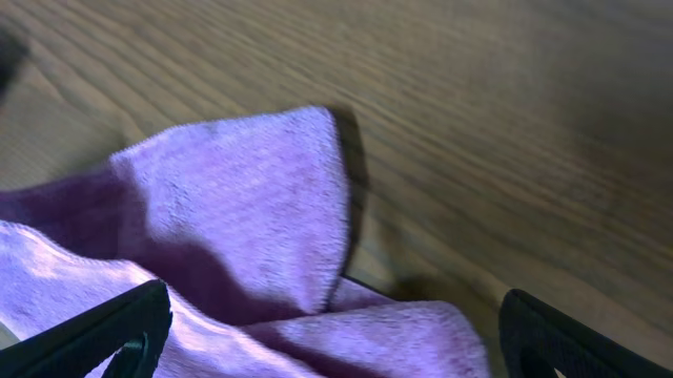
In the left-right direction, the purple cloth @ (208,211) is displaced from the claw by 76 millimetres to the left.
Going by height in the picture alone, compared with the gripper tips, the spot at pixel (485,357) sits lower.
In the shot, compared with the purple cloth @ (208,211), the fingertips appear lower.
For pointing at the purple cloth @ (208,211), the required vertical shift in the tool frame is down.
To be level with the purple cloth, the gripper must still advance 109 millimetres.
